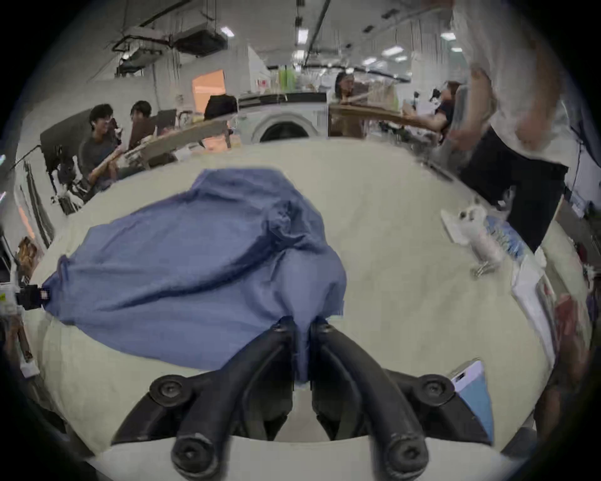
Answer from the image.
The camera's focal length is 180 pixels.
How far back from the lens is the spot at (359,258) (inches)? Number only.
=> 8
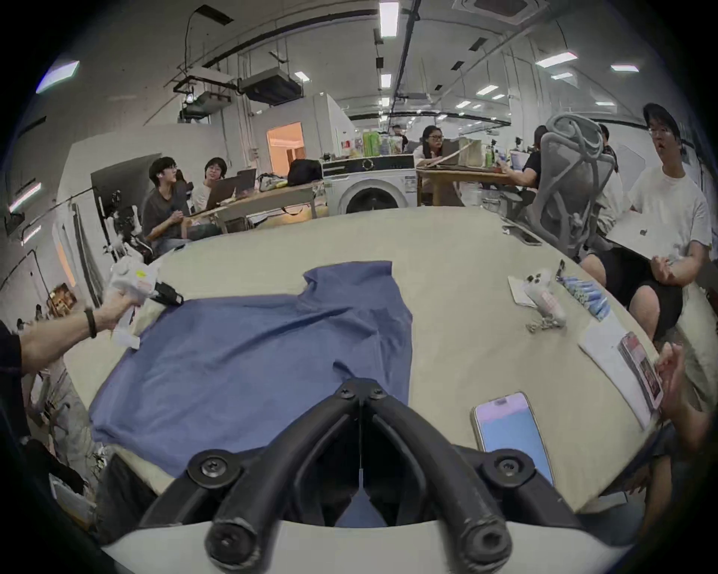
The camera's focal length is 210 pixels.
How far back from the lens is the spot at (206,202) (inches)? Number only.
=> 60
